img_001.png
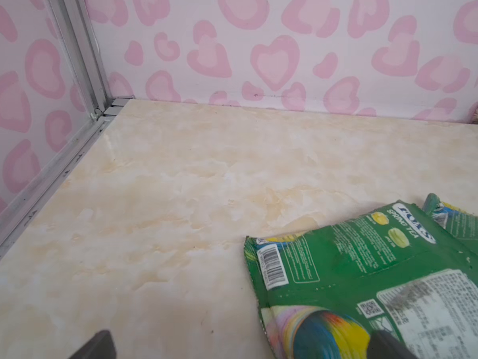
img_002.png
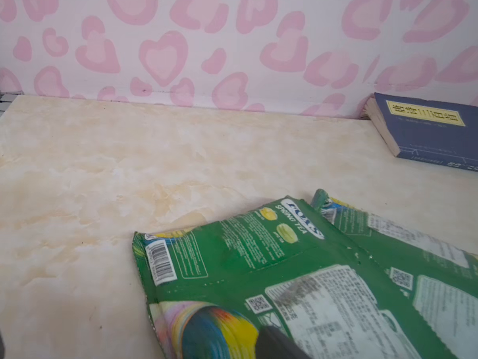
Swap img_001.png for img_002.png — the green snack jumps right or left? left
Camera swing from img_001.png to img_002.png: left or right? right
